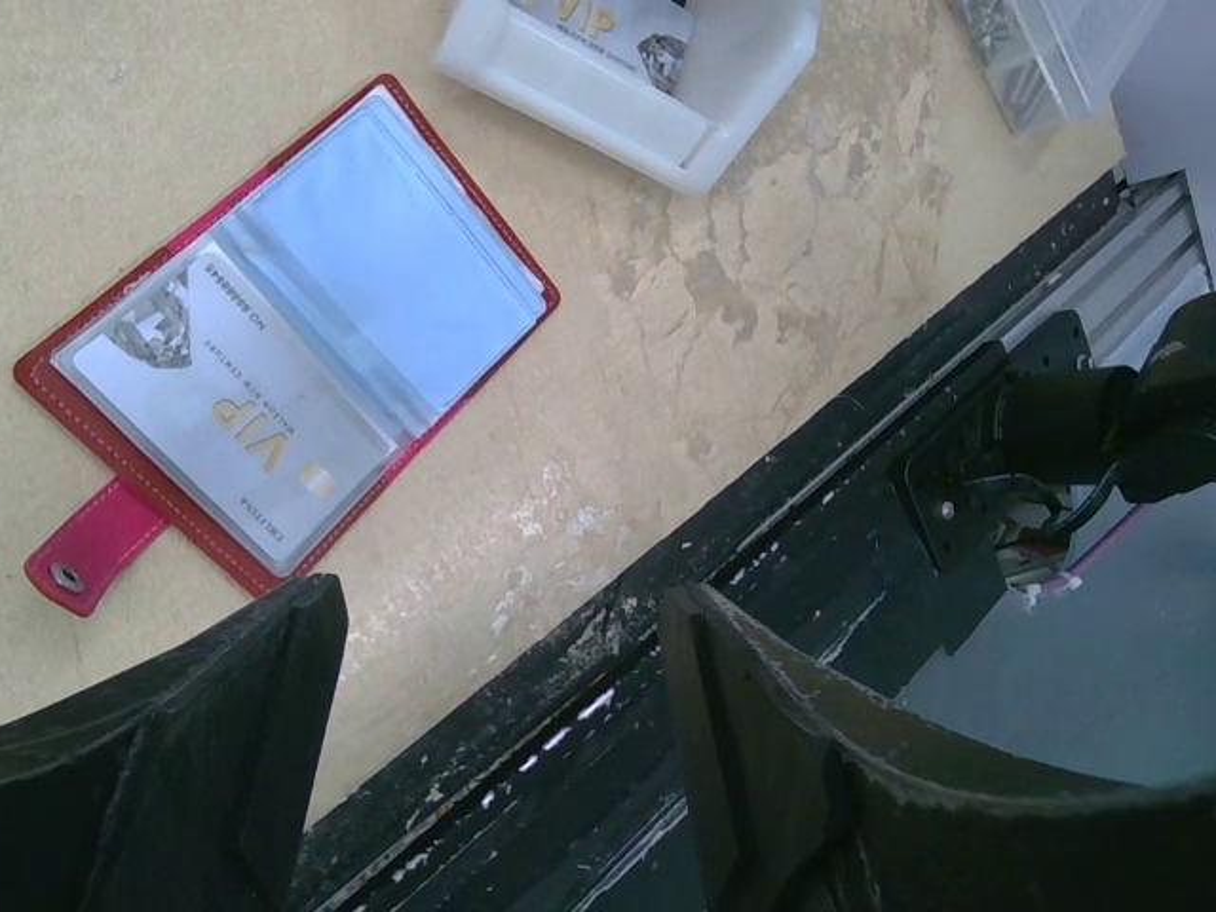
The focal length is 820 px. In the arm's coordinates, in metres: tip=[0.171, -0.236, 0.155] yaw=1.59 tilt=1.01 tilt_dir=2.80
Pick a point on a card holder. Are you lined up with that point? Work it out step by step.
Card holder: at (266, 369)
Going straight down, the gripper lands at: (307, 562)
Gap right in the picture ≈ -0.017 m
Gap up in the picture ≈ 0.061 m
Picture right, in the arm's axes = (cos(yaw), sin(yaw)) = (cos(1.59), sin(1.59)) = (-0.019, 1.000)
Picture up, in the arm's axes = (-sin(yaw), cos(yaw)) = (-1.000, -0.019)
Move = gap right * picture right + gap up * picture up = -0.017 * (-0.019, 1.000) + 0.061 * (-1.000, -0.019) = (-0.061, -0.018) m
Target = tip + move = (0.171, -0.236) + (-0.061, -0.018) = (0.110, -0.254) m
Distance to move = sqrt((-0.061)^2 + (-0.018)^2) = 0.064 m
Lined up (within 0.02 m)? 0.064 >= 0.02, so no
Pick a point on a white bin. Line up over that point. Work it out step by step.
White bin: at (675, 133)
Going straight down, the gripper lands at: (307, 562)
Gap right in the picture ≈ 0.120 m
Gap up in the picture ≈ 0.158 m
Picture right, in the arm's axes = (cos(yaw), sin(yaw)) = (cos(1.59), sin(1.59)) = (-0.019, 1.000)
Picture up, in the arm's axes = (-sin(yaw), cos(yaw)) = (-1.000, -0.019)
Move = gap right * picture right + gap up * picture up = 0.120 * (-0.019, 1.000) + 0.158 * (-1.000, -0.019) = (-0.160, 0.117) m
Target = tip + move = (0.171, -0.236) + (-0.160, 0.117) = (0.011, -0.119) m
Distance to move = sqrt((-0.160)^2 + 0.117^2) = 0.198 m
Lined up already (within 0.02 m)? 0.198 >= 0.02, so no
